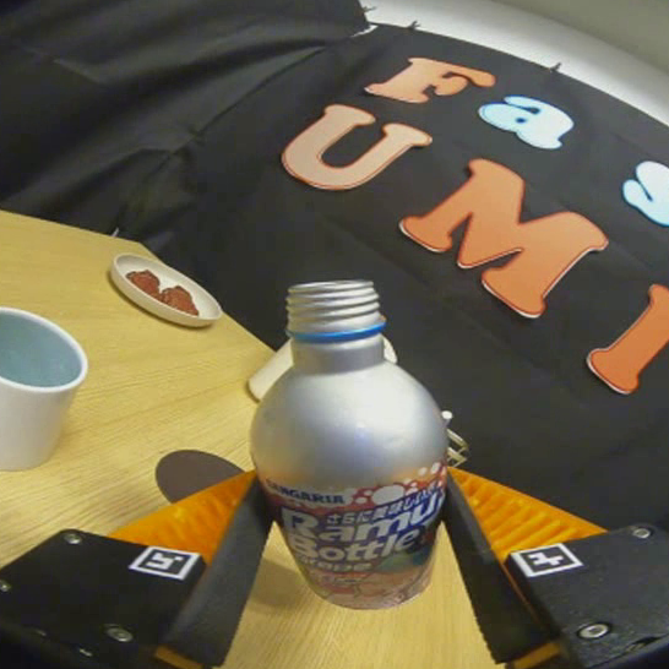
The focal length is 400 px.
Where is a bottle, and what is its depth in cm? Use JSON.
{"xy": [349, 455], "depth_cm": 10.1}
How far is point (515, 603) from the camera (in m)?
0.06
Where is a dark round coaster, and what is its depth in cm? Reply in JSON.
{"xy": [194, 473], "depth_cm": 28.6}
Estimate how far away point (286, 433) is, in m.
0.11
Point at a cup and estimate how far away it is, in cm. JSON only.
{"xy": [10, 387], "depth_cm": 11.3}
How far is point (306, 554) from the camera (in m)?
0.12
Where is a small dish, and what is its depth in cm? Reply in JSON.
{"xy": [166, 289], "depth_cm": 55.5}
